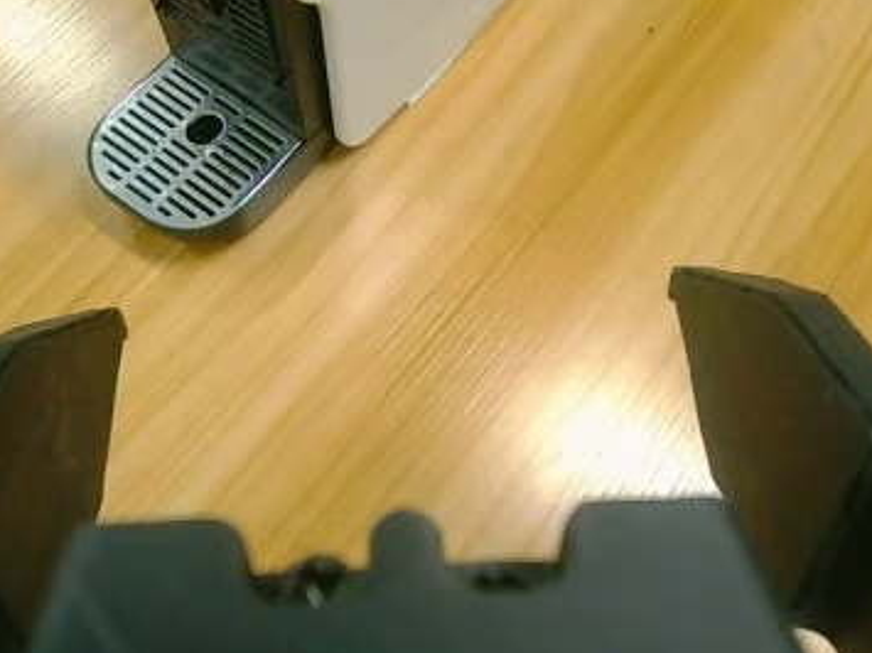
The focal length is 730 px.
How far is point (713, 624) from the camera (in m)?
0.050
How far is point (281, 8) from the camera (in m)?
0.269
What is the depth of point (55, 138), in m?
0.368
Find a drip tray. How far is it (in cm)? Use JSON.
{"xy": [197, 160], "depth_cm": 33.4}
